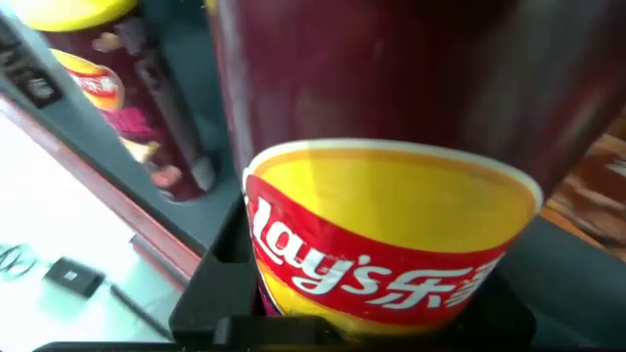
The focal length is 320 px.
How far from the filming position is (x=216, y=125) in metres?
0.426

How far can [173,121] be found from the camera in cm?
28.3

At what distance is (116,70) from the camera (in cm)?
22.5

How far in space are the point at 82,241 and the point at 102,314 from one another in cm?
39.3

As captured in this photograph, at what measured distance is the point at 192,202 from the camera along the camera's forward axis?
358 mm

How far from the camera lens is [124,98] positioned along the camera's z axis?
0.791ft

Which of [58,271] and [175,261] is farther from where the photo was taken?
[58,271]

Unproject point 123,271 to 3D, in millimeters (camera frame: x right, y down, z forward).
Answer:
(-828, 420, 1396)

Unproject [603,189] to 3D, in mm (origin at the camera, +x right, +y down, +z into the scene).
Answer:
(246, 11, 264)

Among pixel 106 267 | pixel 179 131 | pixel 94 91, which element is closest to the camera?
pixel 94 91

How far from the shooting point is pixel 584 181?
0.271 m

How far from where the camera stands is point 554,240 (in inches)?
12.63

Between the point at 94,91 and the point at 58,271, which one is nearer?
the point at 94,91

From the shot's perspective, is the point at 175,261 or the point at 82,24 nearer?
the point at 82,24

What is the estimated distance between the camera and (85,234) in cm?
151.2

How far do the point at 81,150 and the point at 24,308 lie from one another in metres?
1.449

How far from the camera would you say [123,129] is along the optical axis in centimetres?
26.4

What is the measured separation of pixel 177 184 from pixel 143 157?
4.7 cm

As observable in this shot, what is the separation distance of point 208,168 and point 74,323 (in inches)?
55.61

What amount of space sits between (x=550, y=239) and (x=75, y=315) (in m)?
1.655

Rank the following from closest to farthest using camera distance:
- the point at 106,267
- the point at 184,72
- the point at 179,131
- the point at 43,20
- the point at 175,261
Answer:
the point at 43,20, the point at 179,131, the point at 175,261, the point at 184,72, the point at 106,267

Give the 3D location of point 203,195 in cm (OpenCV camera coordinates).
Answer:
(-12.2, 2.2, 36.1)

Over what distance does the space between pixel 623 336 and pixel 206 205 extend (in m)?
0.408
